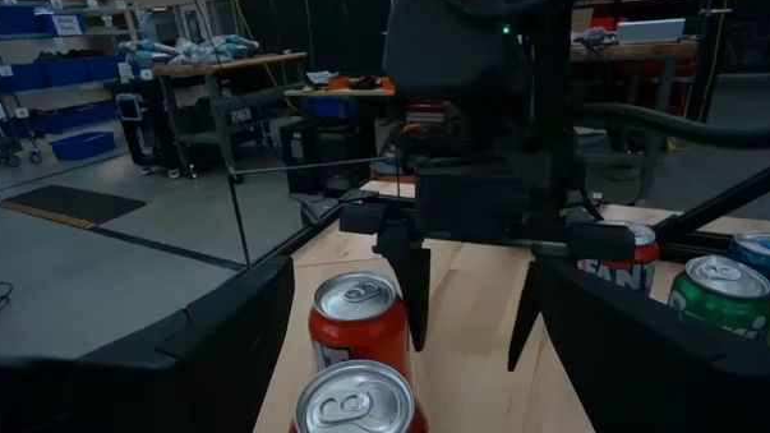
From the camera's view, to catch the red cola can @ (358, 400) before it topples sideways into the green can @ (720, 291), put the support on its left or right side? Right
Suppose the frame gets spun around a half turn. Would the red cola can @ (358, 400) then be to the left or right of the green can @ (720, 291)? Right
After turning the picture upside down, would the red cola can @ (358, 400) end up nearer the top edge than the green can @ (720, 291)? Yes
